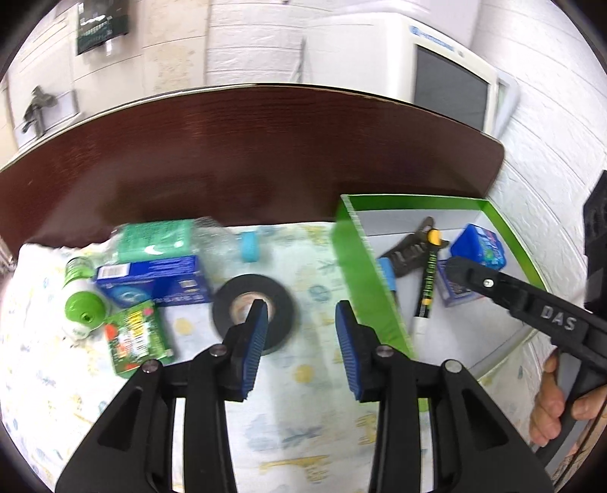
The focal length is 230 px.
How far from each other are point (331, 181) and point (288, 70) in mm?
548

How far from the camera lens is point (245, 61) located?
1.577 ft

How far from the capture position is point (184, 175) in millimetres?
187

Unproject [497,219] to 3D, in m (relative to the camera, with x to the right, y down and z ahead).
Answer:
(0.310, -0.047, 0.275)

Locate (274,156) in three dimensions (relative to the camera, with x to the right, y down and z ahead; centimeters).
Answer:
(-2.7, -8.2, 19.7)

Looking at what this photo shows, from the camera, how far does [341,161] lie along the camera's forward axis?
0.703 feet

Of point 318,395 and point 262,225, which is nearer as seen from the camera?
point 318,395

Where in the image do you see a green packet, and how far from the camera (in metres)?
(134, 338), 0.157 metres

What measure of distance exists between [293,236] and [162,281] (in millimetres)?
152

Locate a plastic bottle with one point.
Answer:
(182, 237)

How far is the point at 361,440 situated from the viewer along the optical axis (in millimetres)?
146

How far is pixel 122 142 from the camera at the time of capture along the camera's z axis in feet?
0.467

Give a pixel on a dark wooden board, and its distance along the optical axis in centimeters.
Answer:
(246, 151), 18.7 centimeters

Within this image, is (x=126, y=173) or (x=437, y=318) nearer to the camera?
(x=126, y=173)

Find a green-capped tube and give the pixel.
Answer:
[82,306]

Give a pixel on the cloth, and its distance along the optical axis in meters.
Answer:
(295, 417), 0.157 meters

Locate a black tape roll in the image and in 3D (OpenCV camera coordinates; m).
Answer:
(227,293), at (-0.069, 0.041, 0.197)

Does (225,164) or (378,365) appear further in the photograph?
(225,164)

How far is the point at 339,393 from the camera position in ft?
0.573

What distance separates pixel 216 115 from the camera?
0.154 meters

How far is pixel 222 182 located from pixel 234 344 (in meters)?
0.165

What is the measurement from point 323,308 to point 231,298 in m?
0.090

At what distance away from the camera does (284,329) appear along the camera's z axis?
188 mm
